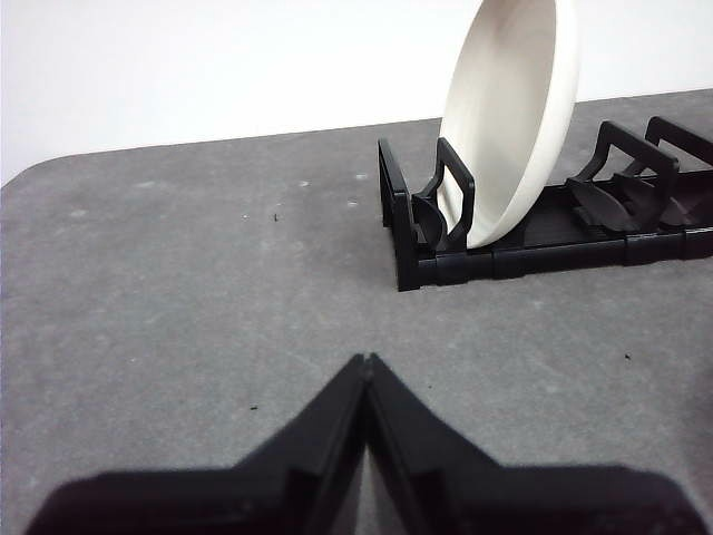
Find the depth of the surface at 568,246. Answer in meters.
0.371 m
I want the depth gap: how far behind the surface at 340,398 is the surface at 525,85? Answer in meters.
0.262 m
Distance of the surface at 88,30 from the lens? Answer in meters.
0.643 m
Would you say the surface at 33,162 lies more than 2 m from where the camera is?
no
